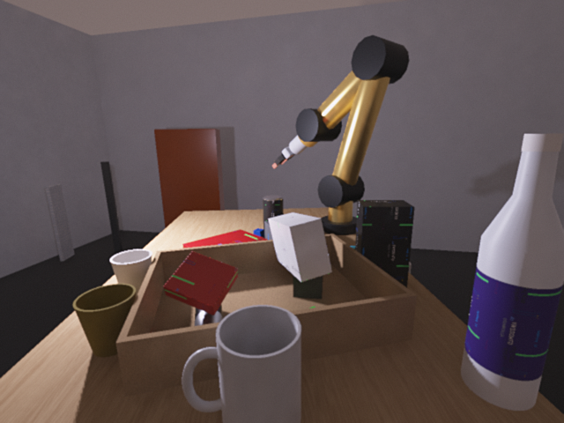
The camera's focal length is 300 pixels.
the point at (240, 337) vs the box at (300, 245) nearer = The point at (240, 337).
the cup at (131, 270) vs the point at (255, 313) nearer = The point at (255, 313).
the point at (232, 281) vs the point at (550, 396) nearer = The point at (232, 281).
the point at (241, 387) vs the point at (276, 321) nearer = The point at (241, 387).
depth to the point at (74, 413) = 34 cm.
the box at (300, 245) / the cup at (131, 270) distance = 32 cm.
